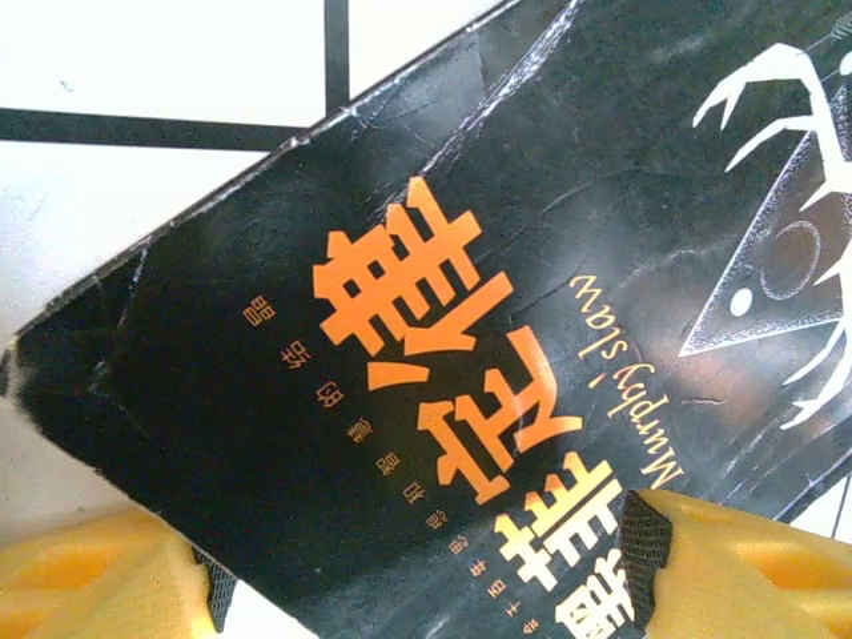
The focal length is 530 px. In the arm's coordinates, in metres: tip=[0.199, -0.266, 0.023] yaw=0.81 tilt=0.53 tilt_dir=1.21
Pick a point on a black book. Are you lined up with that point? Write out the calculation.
Black book: at (439, 333)
Spot straight below the gripper: (430, 513)
Gap right in the image ≈ 0.002 m
Gap up in the image ≈ 0.034 m
Image right, in the arm's axes = (cos(yaw), sin(yaw)) = (cos(0.81), sin(0.81)) = (0.689, 0.724)
Image up, in the arm's axes = (-sin(yaw), cos(yaw)) = (-0.724, 0.689)
Move = gap right · image right + gap up · image up = 0.002 · (0.689, 0.724) + 0.034 · (-0.724, 0.689) = (-0.023, 0.025) m
Target = tip + move = (0.199, -0.266) + (-0.023, 0.025) = (0.176, -0.241) m
Length of the move = √((-0.023)² + 0.025²) = 0.034 m
Lined up (within 0.02 m)? 0.034 ≥ 0.02, so no
